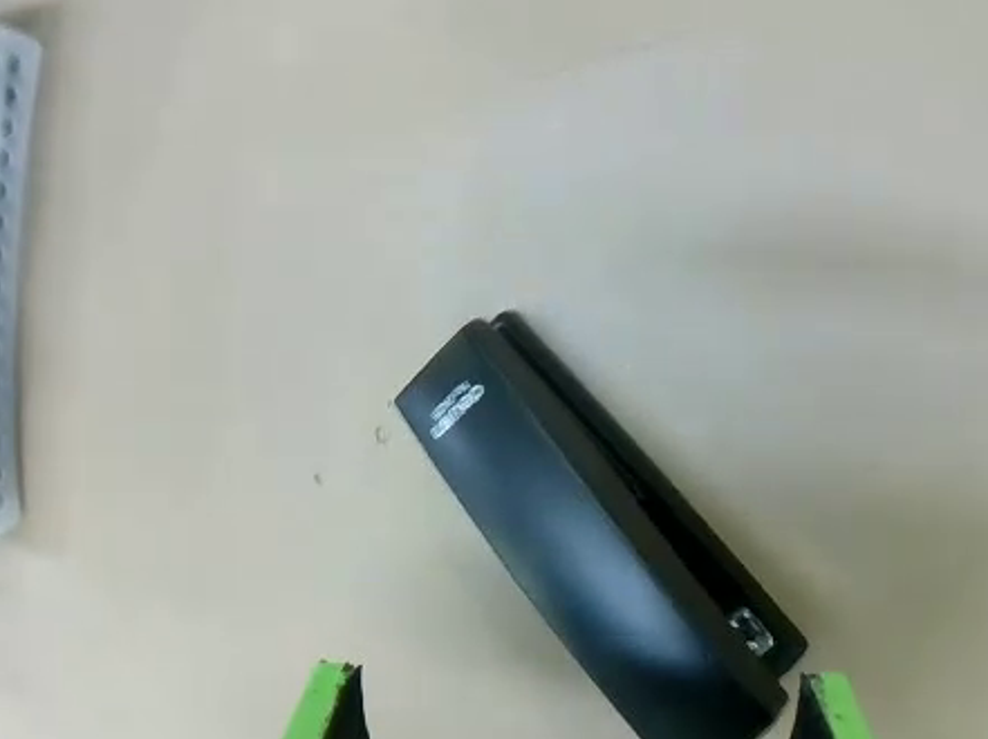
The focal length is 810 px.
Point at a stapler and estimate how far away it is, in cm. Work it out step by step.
Position in the image: (599, 554)
Edges: (437, 355), (762, 734)
Apparent size = √((762 - 437)² + (734 - 355)²) = 499 px
True size ≈ 10.9 cm
Depth = focal length × true size / apparent size = 810 × 10.9 / 499 = 17.7 cm
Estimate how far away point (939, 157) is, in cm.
17.2
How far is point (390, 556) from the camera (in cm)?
23.4
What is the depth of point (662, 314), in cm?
20.0
